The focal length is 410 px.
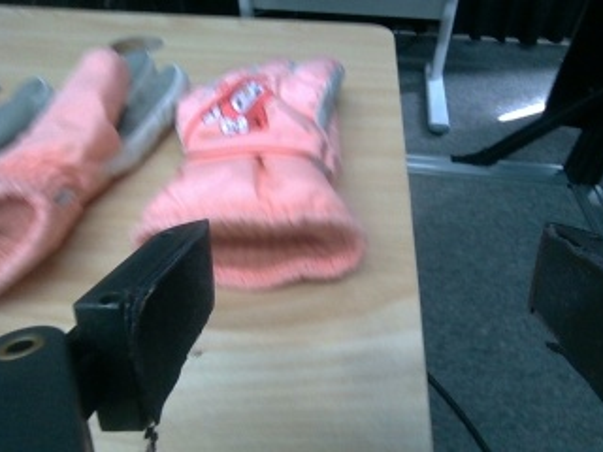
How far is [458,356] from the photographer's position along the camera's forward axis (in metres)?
0.79

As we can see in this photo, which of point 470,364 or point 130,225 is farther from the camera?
point 470,364

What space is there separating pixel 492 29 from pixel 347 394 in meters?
2.15

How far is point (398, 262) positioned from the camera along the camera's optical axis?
20.5cm

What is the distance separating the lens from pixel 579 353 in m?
0.07

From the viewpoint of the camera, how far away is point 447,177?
1179 mm

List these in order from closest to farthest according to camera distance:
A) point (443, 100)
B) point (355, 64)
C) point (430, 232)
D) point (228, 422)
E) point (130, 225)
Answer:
point (228, 422) < point (130, 225) < point (355, 64) < point (430, 232) < point (443, 100)

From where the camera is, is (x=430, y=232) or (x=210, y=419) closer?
(x=210, y=419)

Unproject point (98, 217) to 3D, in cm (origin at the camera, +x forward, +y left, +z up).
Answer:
(23.3, 11.1, 0.5)

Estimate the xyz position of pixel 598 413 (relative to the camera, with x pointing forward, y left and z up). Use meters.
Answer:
(0.702, -0.539, -0.341)

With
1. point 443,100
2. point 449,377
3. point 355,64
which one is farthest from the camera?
point 443,100

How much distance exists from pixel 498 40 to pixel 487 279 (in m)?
1.52

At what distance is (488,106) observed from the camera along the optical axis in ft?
4.84

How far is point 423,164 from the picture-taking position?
122.4 cm

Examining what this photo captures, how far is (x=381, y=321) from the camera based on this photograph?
18.1 centimetres

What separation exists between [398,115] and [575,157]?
108.5 centimetres

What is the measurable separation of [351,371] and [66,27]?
0.46 m

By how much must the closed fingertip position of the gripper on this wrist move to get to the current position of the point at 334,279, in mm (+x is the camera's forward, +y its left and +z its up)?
(87, 1, -20)

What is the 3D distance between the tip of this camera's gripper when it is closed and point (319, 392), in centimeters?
7.7

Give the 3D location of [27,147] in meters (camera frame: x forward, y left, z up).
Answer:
(0.213, 0.136, 0.039)

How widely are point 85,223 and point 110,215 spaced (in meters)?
0.01

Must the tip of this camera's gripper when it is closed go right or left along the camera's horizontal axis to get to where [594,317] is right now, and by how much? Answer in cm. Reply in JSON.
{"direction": "right", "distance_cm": 3.7}

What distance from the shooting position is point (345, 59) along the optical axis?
380 millimetres

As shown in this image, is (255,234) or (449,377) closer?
(255,234)

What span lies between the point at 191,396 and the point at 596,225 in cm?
119.1

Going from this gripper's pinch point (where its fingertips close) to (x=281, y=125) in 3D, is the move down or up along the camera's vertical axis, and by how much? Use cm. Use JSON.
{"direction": "up", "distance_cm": 5.8}

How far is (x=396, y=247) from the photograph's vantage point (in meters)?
0.21
